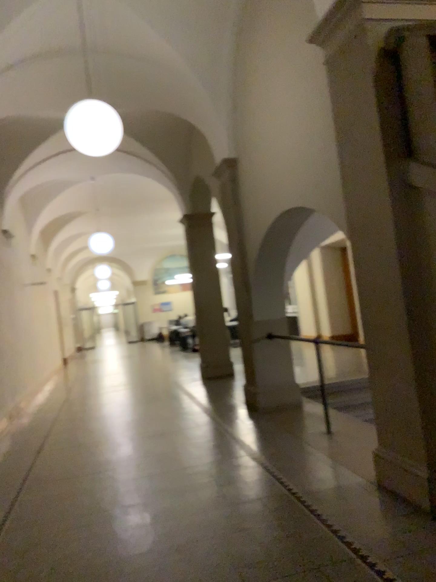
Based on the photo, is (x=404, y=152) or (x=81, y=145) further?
(x=81, y=145)

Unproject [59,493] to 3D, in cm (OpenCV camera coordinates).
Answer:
(-131, 173, 404)

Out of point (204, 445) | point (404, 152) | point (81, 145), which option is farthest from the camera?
point (204, 445)

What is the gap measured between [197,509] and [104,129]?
10.8ft

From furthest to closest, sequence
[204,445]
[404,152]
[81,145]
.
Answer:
[204,445]
[81,145]
[404,152]

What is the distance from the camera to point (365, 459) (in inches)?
160

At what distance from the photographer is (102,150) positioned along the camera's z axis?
179 inches

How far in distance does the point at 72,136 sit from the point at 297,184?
2126 mm

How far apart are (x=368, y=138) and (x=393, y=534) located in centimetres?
239

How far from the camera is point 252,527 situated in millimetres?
3064

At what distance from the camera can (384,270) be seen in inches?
124

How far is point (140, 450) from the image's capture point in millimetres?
4965

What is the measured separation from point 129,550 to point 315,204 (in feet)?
10.1

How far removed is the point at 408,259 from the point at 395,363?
0.71 metres

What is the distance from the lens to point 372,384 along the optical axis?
3410mm

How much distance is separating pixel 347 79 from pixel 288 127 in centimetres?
140

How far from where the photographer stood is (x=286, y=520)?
3098mm

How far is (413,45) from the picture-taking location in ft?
9.59

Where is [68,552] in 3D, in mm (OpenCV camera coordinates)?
(-929, 1669, 3041)

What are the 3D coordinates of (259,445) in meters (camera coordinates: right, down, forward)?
(0.41, 1.56, 4.72)

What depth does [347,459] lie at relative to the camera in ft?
13.4

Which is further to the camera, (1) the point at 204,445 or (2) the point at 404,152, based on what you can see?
(1) the point at 204,445
